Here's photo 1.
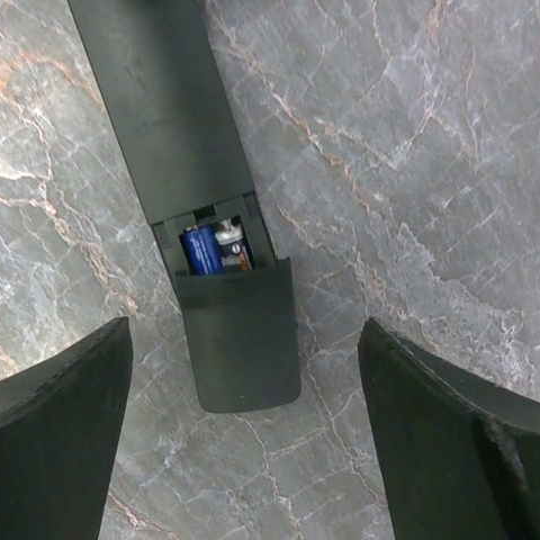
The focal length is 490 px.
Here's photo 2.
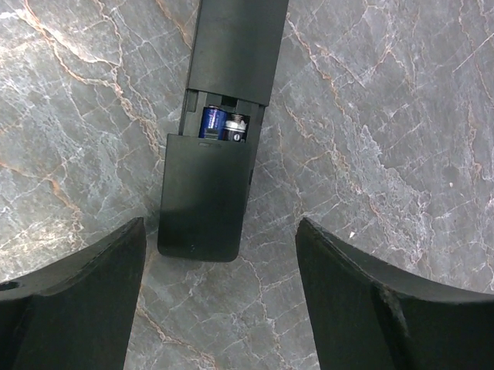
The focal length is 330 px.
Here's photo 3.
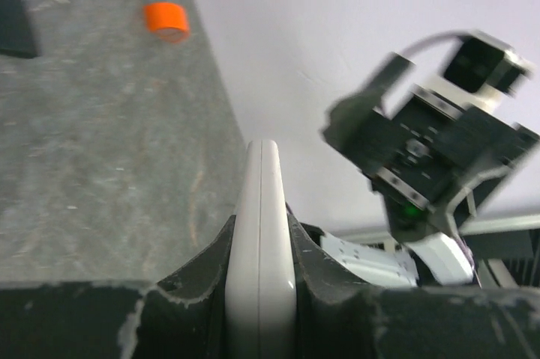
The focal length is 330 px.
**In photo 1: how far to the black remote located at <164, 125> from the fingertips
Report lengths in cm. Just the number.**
7

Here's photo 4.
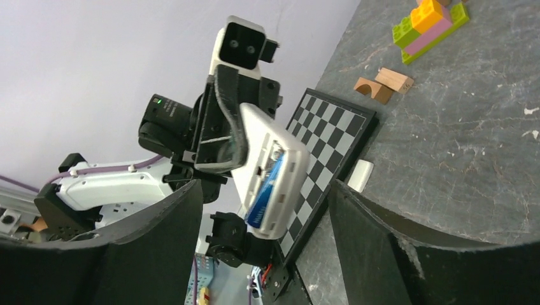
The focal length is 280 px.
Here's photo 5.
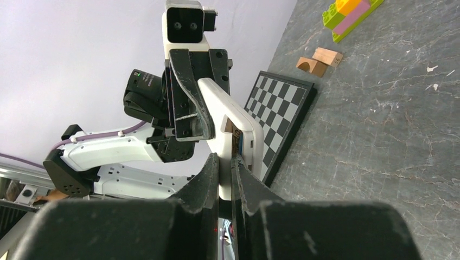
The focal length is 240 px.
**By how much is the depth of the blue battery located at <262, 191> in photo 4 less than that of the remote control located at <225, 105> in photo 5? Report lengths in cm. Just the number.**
2

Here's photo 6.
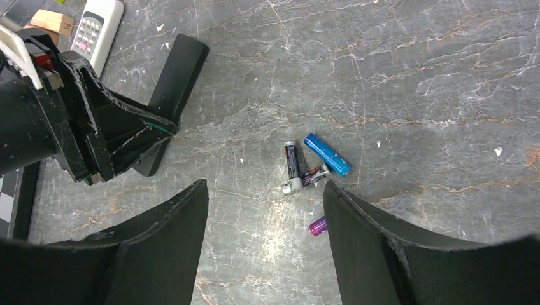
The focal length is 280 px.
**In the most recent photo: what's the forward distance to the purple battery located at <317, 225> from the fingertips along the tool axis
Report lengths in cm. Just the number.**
1

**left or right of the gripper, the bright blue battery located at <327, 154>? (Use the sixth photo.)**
right

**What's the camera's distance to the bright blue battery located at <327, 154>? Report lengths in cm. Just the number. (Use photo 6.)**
21

